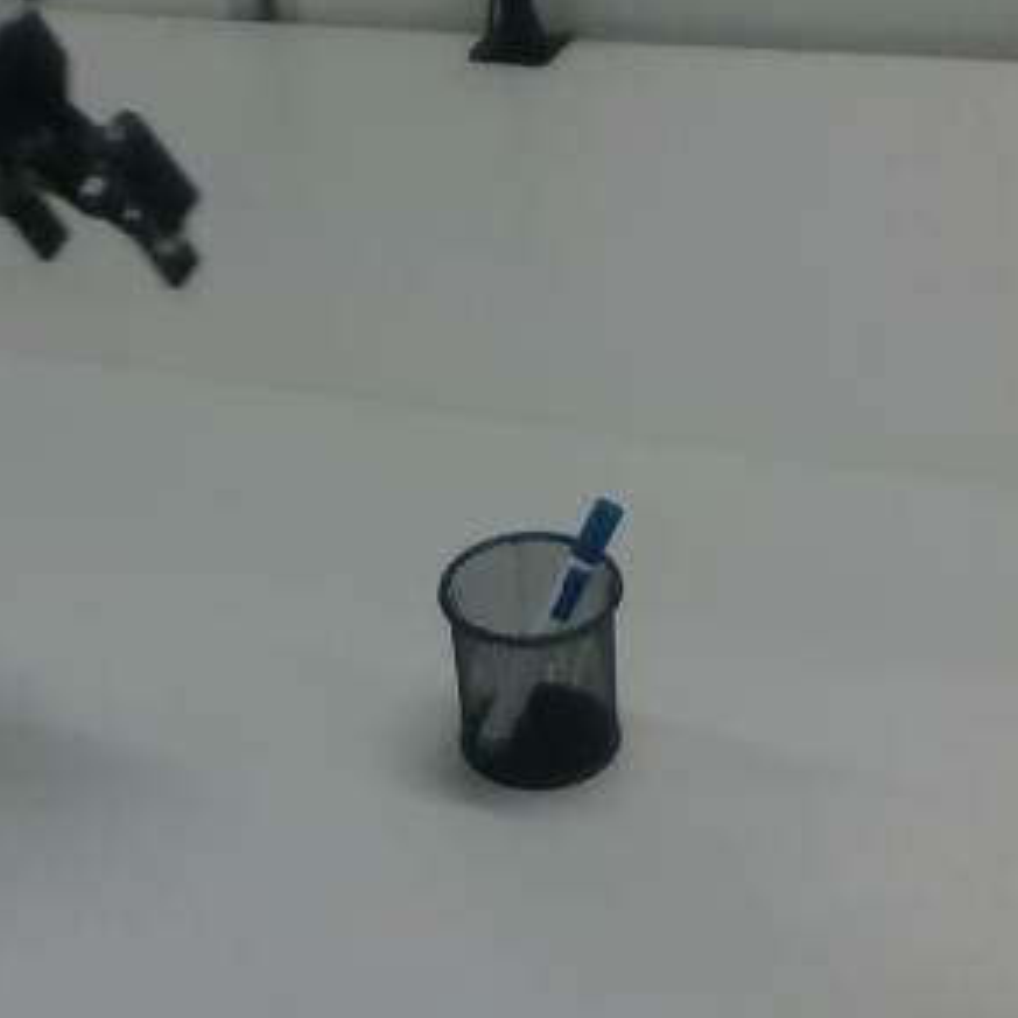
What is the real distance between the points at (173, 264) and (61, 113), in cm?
9.7
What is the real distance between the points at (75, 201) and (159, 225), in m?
0.043
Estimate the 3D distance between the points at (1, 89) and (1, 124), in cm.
1.7
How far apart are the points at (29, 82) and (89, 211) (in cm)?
7.3
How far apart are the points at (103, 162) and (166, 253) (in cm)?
7.6
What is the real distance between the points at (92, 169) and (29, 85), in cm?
6.4
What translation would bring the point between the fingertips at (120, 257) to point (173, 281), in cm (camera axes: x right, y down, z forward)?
2.7, 1.6, -3.9
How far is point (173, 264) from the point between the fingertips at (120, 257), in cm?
5.3
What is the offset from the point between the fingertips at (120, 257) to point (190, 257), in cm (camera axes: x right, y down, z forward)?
3.5, 0.5, -4.2
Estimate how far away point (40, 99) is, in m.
0.932
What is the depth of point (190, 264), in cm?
100.2
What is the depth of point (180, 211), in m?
0.963
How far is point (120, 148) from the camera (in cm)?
93.3
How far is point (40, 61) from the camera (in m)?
0.928
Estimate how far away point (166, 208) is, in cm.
96.4
